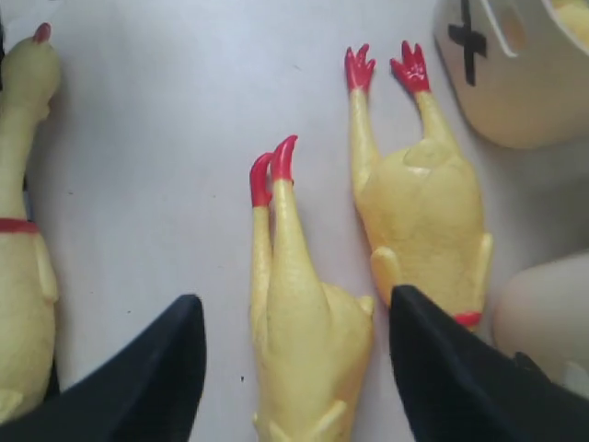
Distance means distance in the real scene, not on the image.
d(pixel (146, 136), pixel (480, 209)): 251 mm.
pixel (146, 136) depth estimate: 359 mm.
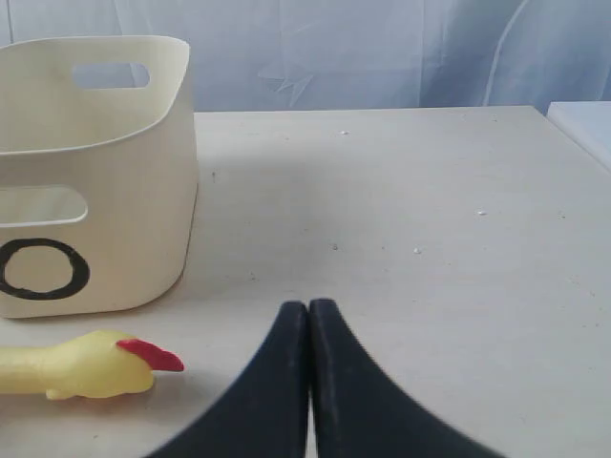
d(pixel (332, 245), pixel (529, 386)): 190 mm.
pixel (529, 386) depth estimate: 316 mm.
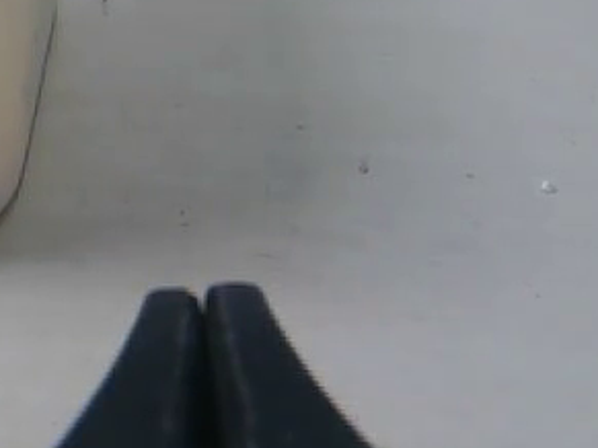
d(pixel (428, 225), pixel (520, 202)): 42 mm.
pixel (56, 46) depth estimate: 482 mm.
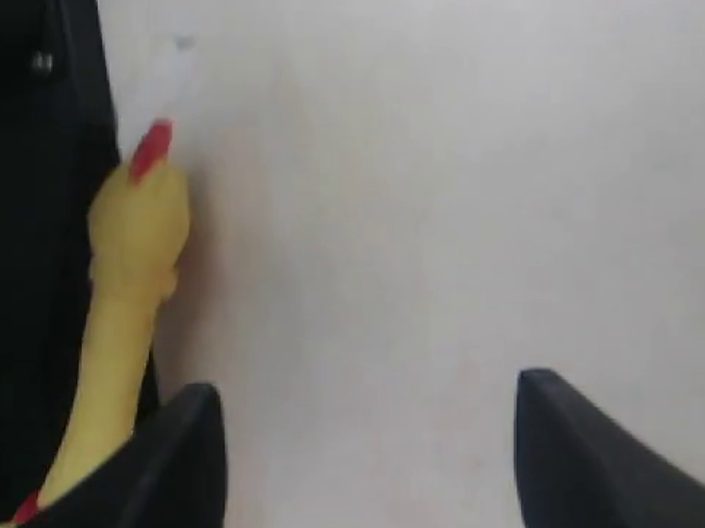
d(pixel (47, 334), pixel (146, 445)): 267 mm.
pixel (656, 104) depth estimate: 237 mm.
